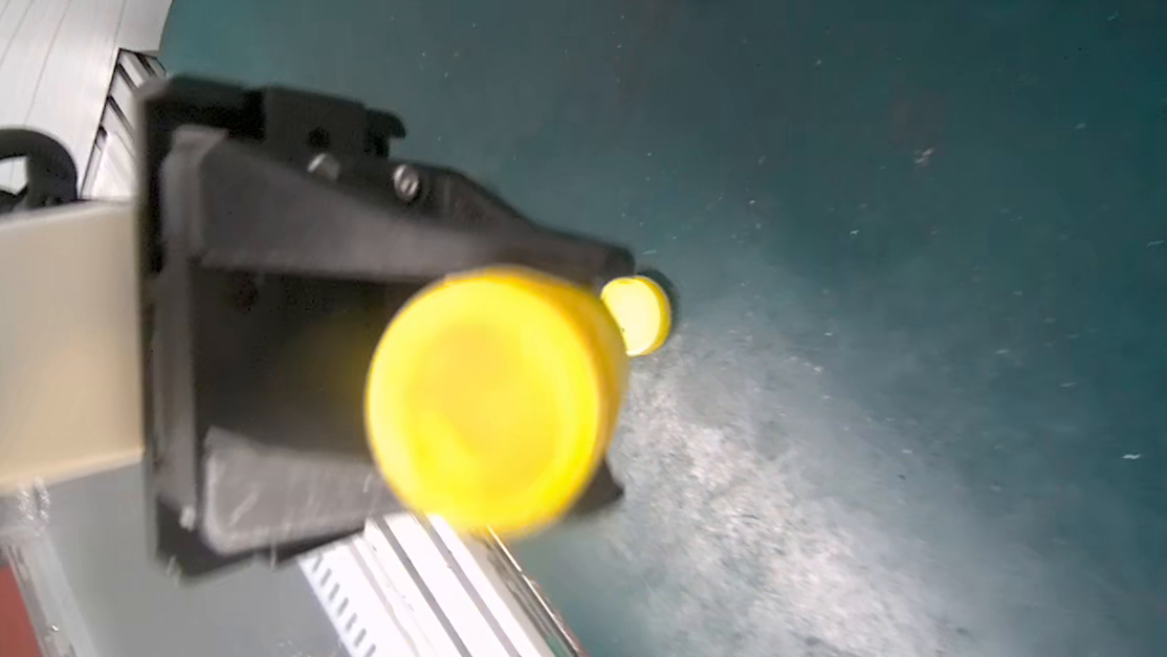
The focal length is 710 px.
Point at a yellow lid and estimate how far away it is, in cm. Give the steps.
Pixel: (497, 372)
Endpoints: (373, 359), (610, 438)
Size in the image = √((610 - 373)² + (438 - 359)²) = 250 px
Real size ≈ 3.3 cm
Distance from the camera = focal length · real size / size in the image = 710 · 3.3 / 250 = 9.4 cm
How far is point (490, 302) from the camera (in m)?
0.09
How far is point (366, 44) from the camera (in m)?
0.43
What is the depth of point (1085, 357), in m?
0.23
